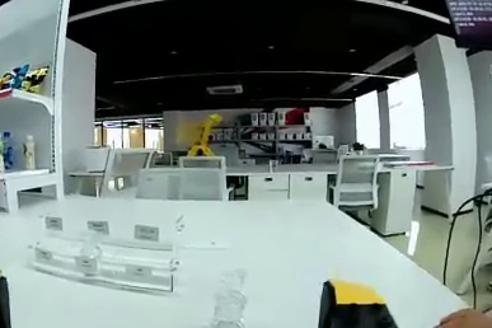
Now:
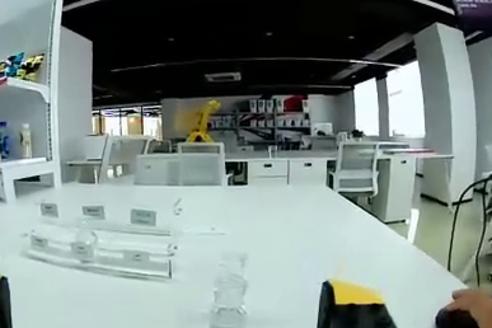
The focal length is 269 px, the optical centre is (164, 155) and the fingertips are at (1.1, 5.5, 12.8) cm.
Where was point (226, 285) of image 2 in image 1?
[226, 300]
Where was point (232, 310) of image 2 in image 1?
[231, 323]
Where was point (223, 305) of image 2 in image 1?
[222, 319]
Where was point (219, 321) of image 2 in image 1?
out of view
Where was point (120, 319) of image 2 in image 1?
out of view
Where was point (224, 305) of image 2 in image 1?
[223, 319]
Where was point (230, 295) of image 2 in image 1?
[230, 309]
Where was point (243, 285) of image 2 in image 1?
[242, 300]
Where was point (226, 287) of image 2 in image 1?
[226, 302]
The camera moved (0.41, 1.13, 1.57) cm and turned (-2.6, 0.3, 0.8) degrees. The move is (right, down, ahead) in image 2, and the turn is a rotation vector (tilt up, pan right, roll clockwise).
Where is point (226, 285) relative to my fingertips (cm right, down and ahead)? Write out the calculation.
Match in image 1: (226, 300)
Lens distortion: too large to triangulate
Depth ≈ 25.9 cm
Right of the camera ≈ 6.6 cm
Down from the camera ≈ 13.9 cm
Offset = (right, down, depth) − fingertips = (6.6, 13.9, 25.9) − (1.1, 5.5, 12.8) = (5.5, 8.4, 13.1) cm
Would the fingertips close on that exact spot? no
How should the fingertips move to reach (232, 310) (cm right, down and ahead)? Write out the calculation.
Match in image 1: (231, 323)
Lens distortion: too large to triangulate
Depth ≈ 25.2 cm
Right of the camera ≈ 7.4 cm
Down from the camera ≈ 17.0 cm
Offset = (right, down, depth) − fingertips = (7.4, 17.0, 25.2) − (1.1, 5.5, 12.8) = (6.3, 11.5, 12.4) cm
Would the fingertips close on that exact spot? no
